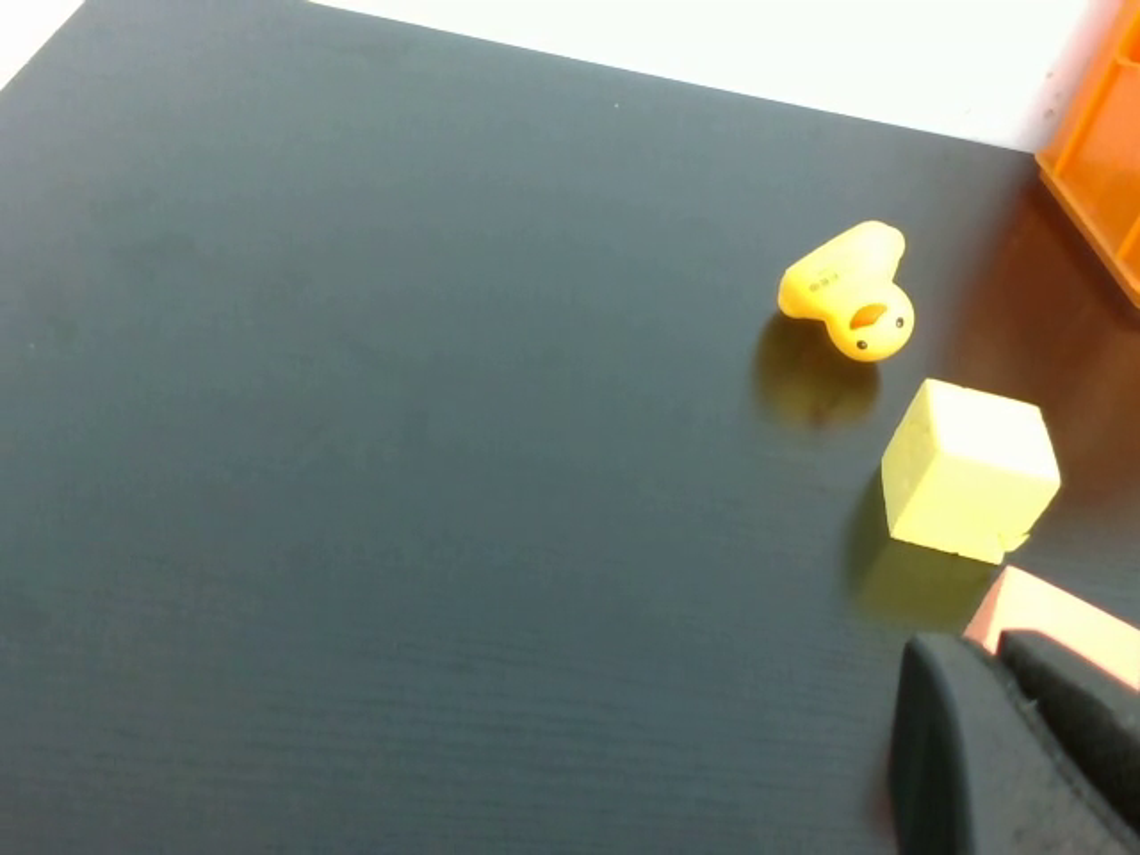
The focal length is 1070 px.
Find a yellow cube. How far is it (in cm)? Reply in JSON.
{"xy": [971, 476], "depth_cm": 31.3}
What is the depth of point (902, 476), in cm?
33.6
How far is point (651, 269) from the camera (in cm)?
42.5
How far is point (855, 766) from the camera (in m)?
0.265
